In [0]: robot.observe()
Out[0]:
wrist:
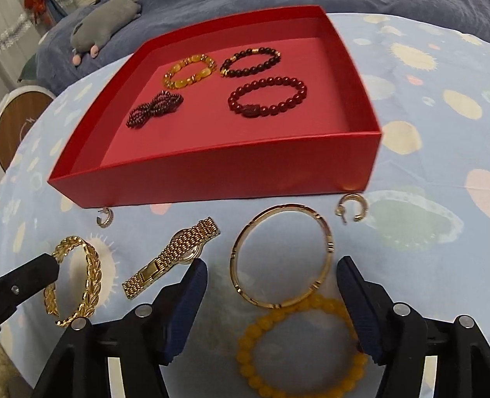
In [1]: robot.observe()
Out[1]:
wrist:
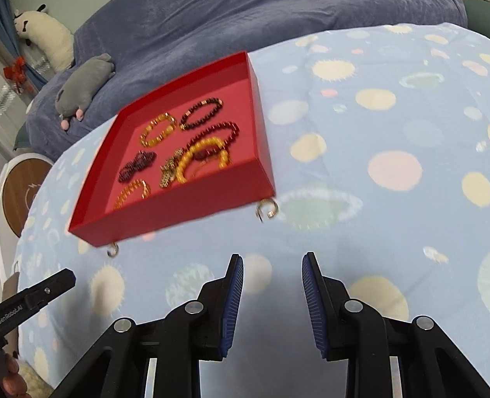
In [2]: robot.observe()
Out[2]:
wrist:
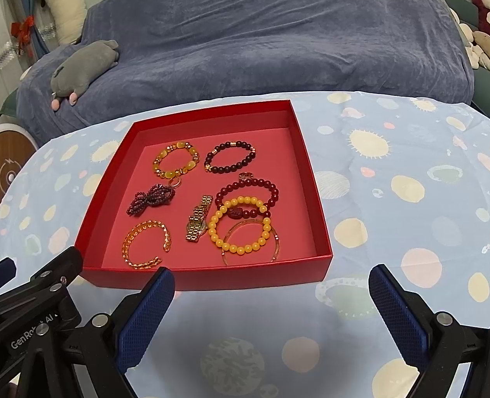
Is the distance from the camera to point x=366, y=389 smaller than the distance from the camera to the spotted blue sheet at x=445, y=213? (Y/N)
Y
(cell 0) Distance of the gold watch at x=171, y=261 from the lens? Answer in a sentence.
The estimated depth of the gold watch at x=171, y=261 from the camera is 14.3 cm.
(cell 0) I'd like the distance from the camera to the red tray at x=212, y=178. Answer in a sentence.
The red tray at x=212, y=178 lies at roughly 13.5 cm from the camera.
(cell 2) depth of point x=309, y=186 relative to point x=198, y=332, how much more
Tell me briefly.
Depth-wise, point x=309, y=186 exceeds point x=198, y=332 by 5.0 cm.
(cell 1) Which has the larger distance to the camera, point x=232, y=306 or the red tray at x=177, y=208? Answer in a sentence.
Of point x=232, y=306 and the red tray at x=177, y=208, the more distant from the viewpoint is the red tray at x=177, y=208.
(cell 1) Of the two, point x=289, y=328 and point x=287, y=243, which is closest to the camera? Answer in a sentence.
Of point x=289, y=328 and point x=287, y=243, the camera is closer to point x=289, y=328.
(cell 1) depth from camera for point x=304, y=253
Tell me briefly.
Measured from the camera, point x=304, y=253 is 16.6 cm away.
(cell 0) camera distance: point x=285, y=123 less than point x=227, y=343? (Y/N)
N
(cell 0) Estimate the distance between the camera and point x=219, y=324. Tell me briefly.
Along the camera's viewing axis, point x=219, y=324 is 11.8 cm out.
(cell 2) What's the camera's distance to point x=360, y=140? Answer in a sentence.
The estimated depth of point x=360, y=140 from the camera is 31.4 cm.
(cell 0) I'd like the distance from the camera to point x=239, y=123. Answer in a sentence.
By my estimate, point x=239, y=123 is 19.2 cm from the camera.
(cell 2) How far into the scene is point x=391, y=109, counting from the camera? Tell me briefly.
The range from the camera to point x=391, y=109 is 36.8 cm.
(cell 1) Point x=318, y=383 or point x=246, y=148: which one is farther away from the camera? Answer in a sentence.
Depth comparison of point x=318, y=383 and point x=246, y=148: the farther is point x=246, y=148.
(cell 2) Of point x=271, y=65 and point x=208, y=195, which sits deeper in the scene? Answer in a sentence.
Of point x=271, y=65 and point x=208, y=195, the more distant from the viewpoint is point x=271, y=65.
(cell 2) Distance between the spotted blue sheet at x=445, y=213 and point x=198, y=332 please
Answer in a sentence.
The segment joining the spotted blue sheet at x=445, y=213 and point x=198, y=332 has a length of 29.7 cm.
